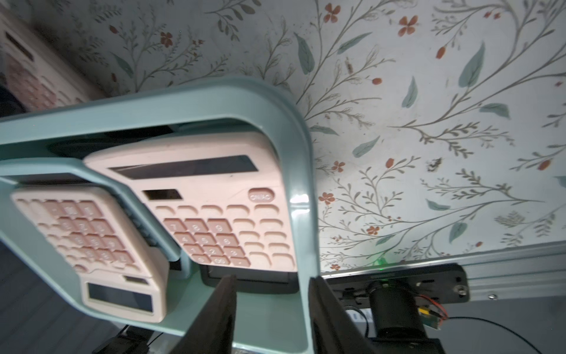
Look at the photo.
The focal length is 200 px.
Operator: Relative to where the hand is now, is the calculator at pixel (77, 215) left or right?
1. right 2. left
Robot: 2
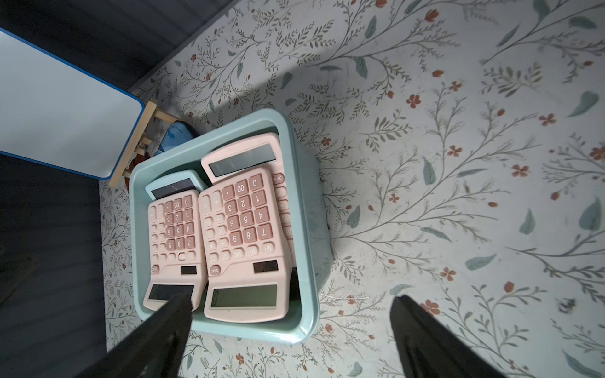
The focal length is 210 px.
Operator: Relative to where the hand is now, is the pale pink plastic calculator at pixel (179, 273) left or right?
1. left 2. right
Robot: 1
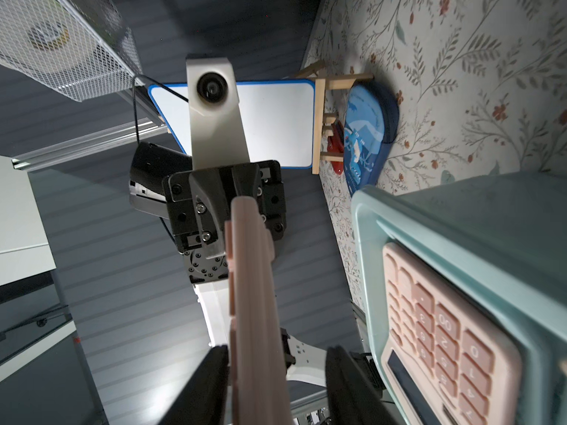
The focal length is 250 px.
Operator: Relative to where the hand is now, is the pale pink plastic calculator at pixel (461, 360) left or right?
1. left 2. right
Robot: 2
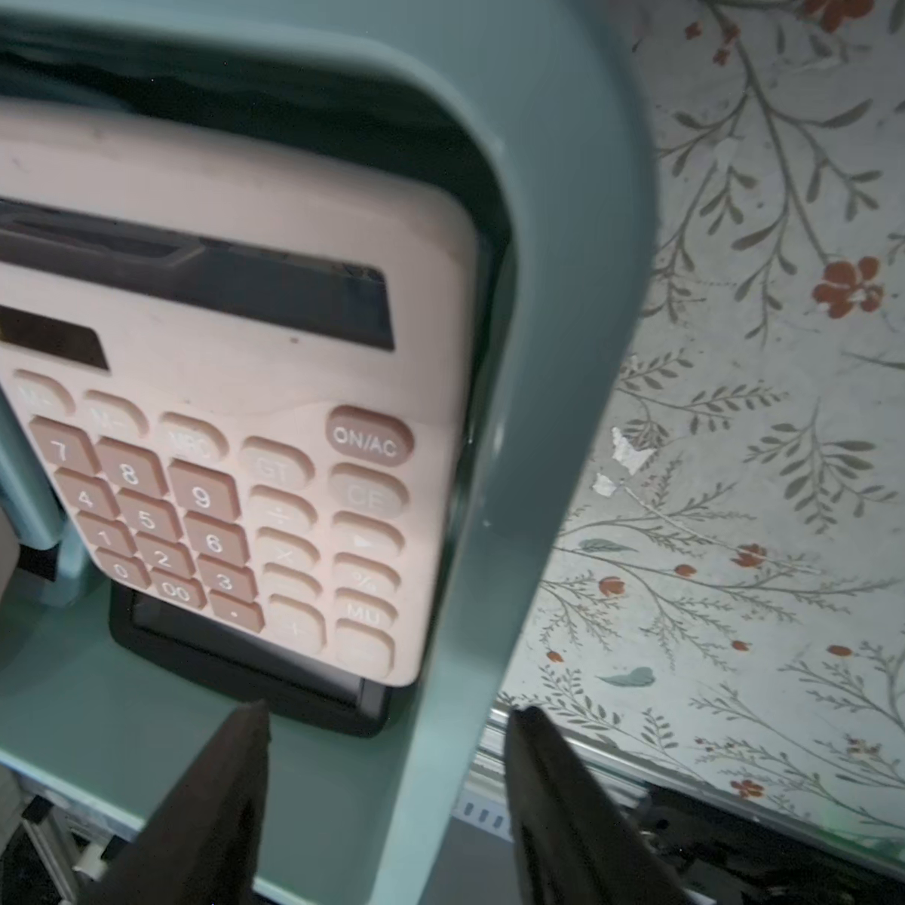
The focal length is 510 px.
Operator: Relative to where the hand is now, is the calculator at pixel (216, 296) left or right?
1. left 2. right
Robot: 1
